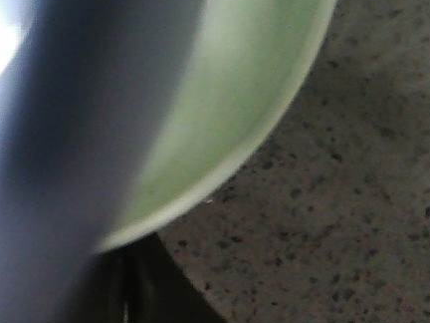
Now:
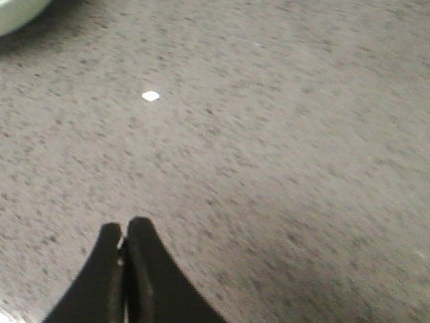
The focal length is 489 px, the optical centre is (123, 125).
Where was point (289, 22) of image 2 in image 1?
out of view
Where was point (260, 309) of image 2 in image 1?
out of view
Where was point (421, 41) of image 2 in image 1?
out of view
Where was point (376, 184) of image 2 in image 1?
out of view
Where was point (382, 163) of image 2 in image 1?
out of view
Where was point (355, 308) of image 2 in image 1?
out of view
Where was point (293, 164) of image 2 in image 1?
out of view
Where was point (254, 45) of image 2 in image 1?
out of view
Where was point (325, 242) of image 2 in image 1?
out of view
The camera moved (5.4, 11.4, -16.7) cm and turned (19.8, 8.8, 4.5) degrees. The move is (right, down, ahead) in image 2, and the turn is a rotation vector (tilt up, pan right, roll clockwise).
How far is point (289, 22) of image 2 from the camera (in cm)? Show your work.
Same point in image 1: out of view, so can't triangulate
Depth by eye ≈ 28.2 cm
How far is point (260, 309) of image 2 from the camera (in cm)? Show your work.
Same point in image 1: out of view, so can't triangulate
Depth by eye ≈ 22.7 cm
